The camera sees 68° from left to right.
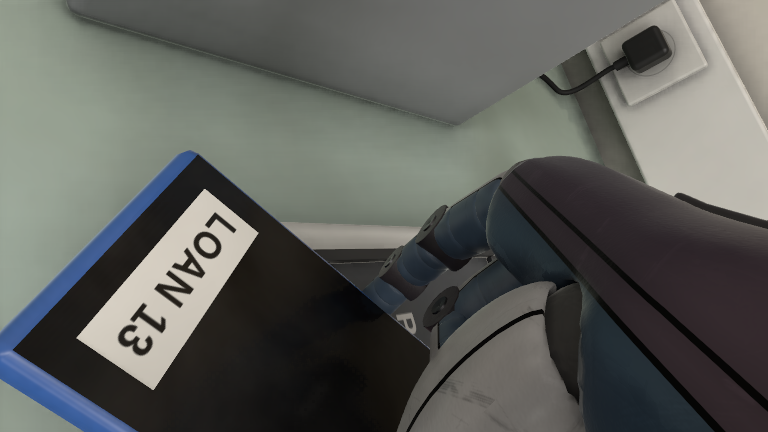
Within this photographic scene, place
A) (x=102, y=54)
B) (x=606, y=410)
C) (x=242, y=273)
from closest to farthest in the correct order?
(x=606, y=410) < (x=242, y=273) < (x=102, y=54)

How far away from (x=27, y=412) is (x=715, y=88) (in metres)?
0.634

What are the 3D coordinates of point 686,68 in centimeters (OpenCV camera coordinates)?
(31.3, -15.2, 58.9)

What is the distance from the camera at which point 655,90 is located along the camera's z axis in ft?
1.994

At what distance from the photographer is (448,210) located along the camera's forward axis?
145mm

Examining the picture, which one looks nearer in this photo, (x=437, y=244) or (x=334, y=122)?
(x=437, y=244)

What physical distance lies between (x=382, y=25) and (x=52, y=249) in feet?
0.569

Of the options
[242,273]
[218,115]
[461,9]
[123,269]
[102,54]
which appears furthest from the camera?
[461,9]

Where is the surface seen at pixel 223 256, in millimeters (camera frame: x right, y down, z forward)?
(-40, 10, 141)

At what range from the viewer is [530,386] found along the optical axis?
7.3 cm

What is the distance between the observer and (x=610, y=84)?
646 millimetres

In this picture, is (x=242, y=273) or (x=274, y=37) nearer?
(x=242, y=273)

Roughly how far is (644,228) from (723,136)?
59.3 centimetres

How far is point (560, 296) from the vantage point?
78 millimetres

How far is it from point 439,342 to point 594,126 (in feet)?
2.063

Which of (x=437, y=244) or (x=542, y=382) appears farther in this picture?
(x=437, y=244)

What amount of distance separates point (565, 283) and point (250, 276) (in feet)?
0.280

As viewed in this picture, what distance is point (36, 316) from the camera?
0.353 ft

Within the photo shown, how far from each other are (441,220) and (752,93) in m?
0.592

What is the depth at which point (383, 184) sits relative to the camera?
0.322 metres

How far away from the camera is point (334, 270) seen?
16.5cm

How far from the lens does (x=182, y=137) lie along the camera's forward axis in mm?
230

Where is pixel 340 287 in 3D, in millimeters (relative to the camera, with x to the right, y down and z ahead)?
(-12, 20, 163)
